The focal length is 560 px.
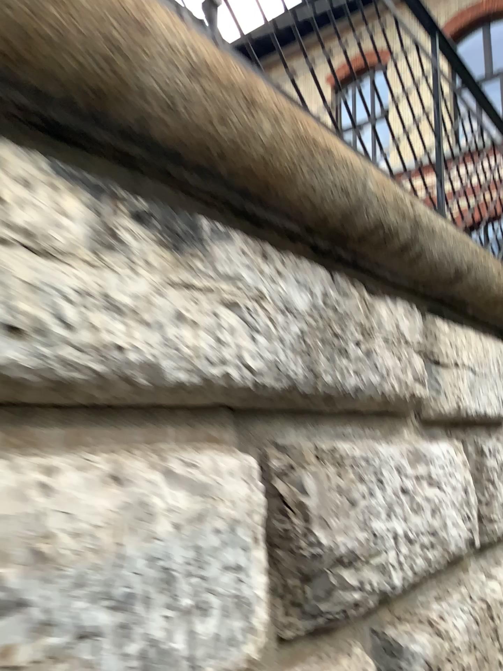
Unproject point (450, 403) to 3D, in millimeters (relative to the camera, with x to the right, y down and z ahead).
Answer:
(626, 236, 1743)

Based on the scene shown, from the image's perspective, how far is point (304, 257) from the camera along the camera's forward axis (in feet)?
4.44

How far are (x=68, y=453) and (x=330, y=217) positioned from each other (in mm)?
761

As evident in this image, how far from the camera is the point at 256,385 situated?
102 centimetres

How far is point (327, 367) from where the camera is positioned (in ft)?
4.00

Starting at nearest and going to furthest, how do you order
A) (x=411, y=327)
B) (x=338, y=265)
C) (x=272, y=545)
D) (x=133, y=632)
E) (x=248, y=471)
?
(x=133, y=632)
(x=248, y=471)
(x=272, y=545)
(x=338, y=265)
(x=411, y=327)

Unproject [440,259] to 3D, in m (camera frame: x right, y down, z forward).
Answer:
(0.56, -0.20, 1.65)

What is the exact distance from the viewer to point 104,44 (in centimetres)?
72

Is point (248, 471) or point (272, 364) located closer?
point (248, 471)

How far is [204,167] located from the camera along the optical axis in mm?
997

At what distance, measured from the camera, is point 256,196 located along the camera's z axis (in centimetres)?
113

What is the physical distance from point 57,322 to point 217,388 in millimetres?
326

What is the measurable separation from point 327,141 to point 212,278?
1.29ft

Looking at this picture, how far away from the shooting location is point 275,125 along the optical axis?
3.25 ft

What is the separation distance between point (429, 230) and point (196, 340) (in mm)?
903

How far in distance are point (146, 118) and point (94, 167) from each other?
130 millimetres

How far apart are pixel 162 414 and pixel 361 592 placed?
601 mm

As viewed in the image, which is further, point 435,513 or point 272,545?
point 435,513

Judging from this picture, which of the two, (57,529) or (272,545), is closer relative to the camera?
(57,529)

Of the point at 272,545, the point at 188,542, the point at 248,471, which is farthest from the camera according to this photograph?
the point at 272,545

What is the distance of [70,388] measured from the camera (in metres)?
0.76

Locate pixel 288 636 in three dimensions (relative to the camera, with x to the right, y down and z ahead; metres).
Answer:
(0.07, 0.59, 1.07)

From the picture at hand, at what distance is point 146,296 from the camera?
829mm
